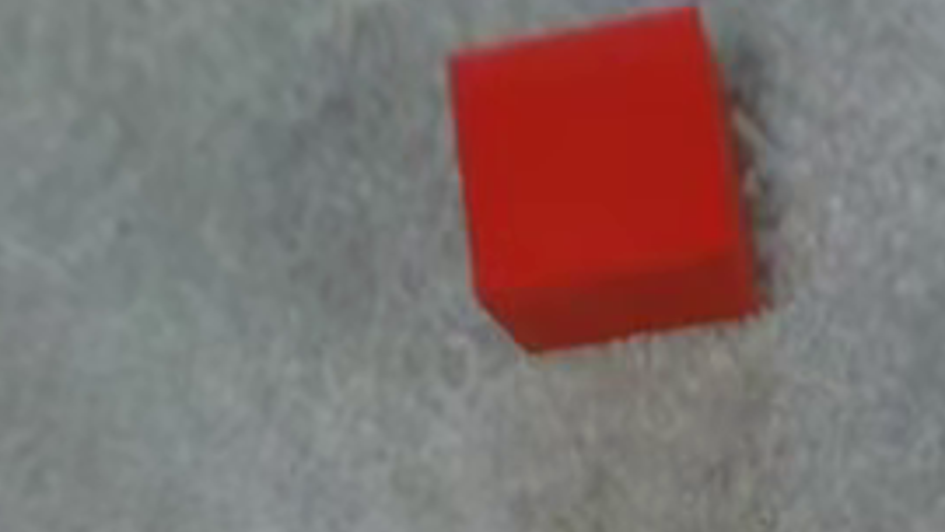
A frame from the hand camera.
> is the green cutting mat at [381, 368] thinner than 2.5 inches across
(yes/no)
I can't answer that: there isn't a green cutting mat in the photo.
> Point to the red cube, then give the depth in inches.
[603, 180], 12 inches
